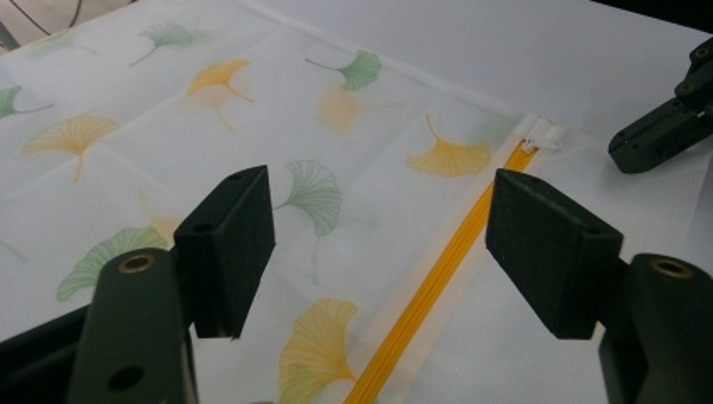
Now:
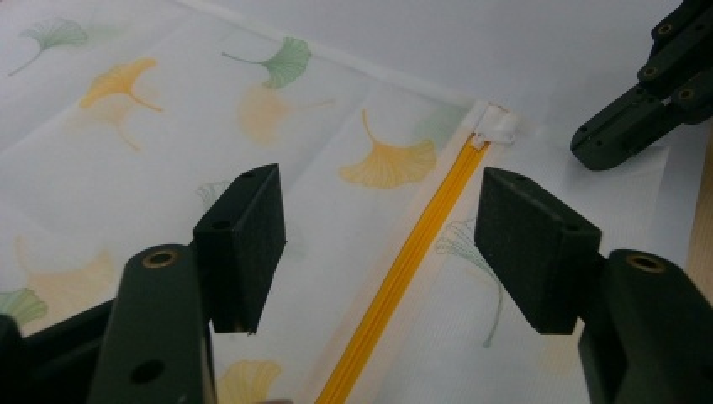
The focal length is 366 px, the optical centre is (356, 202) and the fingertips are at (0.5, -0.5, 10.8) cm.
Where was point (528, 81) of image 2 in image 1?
[574, 100]
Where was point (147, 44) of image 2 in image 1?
[241, 48]
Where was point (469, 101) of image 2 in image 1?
[520, 113]
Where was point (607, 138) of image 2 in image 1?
[643, 143]
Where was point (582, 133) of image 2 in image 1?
[620, 138]
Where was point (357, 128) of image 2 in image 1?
[422, 127]
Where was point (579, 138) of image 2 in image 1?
[616, 142]
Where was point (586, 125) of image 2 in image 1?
[623, 131]
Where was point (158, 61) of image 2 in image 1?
[251, 62]
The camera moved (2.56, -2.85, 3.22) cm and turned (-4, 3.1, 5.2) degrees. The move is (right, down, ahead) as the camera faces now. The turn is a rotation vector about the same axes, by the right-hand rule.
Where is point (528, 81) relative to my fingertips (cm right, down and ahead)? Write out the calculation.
In image 1: (574, 100)
Lens distortion: small
Without the rotation = (574, 100) rotated by (4, -3.1, -5.2) degrees = (542, 57)
Disparity in y = 57 − 81 = -24 px
Pixels from centre = 57 − 202 = -145 px
Depth = (focal length × move down − pixels from centre × move ahead) ÷ disparity = (366 × (-2.85) − (-145) × 3.22) ÷ (-24) = (-1043.1 − (-466.9)) ÷ (-24) = -576.2 ÷ (-24) = 24.0 cm
Right of the camera = (x − centre x) × depth ÷ focal length = (528 − 356) × 24.0 ÷ 366 = 11.3 cm
Down from the camera = (y − centre y) × depth ÷ focal length = (81 − 202) × 24.0 ÷ 366 = -7.9 cm
Offset = (right, down, depth) − fingertips = (11.3, -7.9, 24.0) − (0.5, -0.5, 10.8) = (10.8, -7.4, 13.2) cm
Between the fingers? no
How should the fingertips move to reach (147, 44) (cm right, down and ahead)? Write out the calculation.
In image 1: (241, 48)
Lens distortion: small
Without the rotation = (241, 48) rotated by (4, -3.1, -5.2) degrees = (199, 26)
Disparity in x = 199 − 147 = 52 px
Pixels from centre = 199 − 356 = -157 px
Depth = (focal length × move right − pixels from centre × move ahead) ÷ disparity = (366 × 2.56 − (-157) × 3.22) ÷ 52 = (936.96 − (-505.54)) ÷ 52 = 1442.5 ÷ 52 = 27.7 cm
Right of the camera ≈ -16.0 cm
Down from the camera ≈ -12.1 cm
Offset = (right, down, depth) − fingertips = (-16.0, -12.1, 27.7) − (0.5, -0.5, 10.8) = (-16.5, -11.6, 16.9) cm
Between the fingers? no
